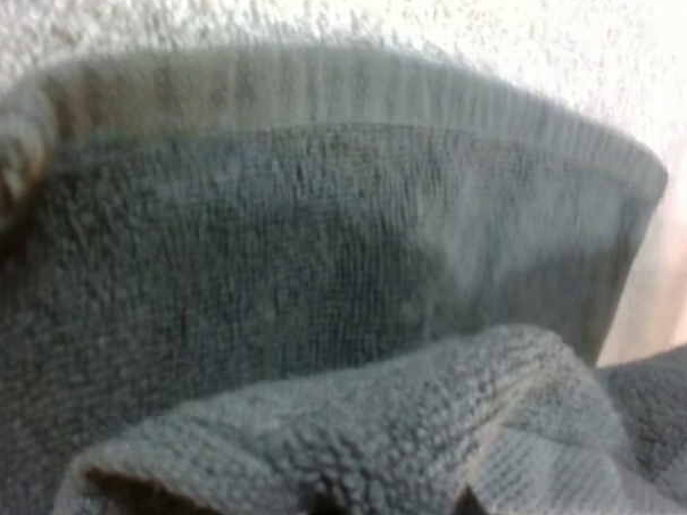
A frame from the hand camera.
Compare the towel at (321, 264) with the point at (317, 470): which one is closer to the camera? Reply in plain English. Going with the point at (317, 470).
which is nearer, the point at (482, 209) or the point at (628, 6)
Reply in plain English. Looks like the point at (482, 209).
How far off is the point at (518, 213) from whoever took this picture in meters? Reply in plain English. Roughly 0.176 m.
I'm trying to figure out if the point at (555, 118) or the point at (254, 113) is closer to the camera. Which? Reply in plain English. The point at (254, 113), I think.
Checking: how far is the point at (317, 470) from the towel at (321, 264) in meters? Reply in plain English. Looks like 0.068 m.
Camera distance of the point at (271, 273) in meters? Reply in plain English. It's roughly 0.123 m from the lens.
